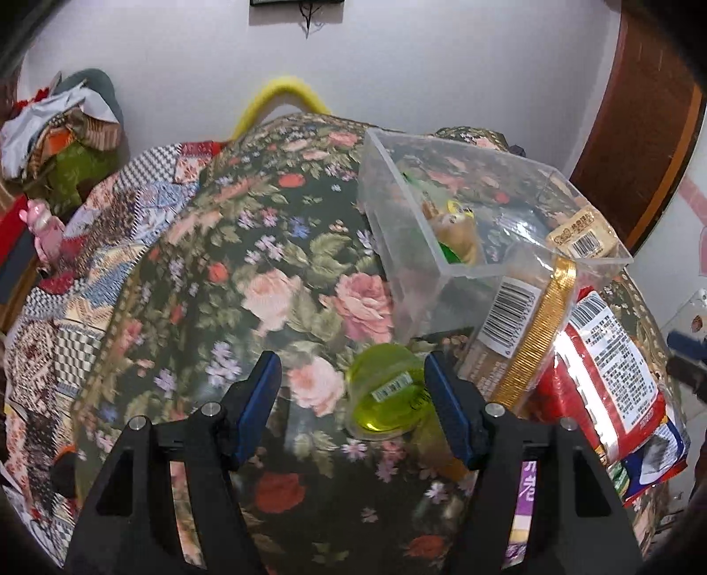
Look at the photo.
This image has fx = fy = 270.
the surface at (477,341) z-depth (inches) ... 4.4
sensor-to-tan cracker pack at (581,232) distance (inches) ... 7.6
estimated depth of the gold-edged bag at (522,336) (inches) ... 3.8
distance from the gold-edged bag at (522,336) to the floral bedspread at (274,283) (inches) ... 6.4
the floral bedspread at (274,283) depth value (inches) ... 7.6
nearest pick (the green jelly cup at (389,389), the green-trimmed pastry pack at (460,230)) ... green jelly cup
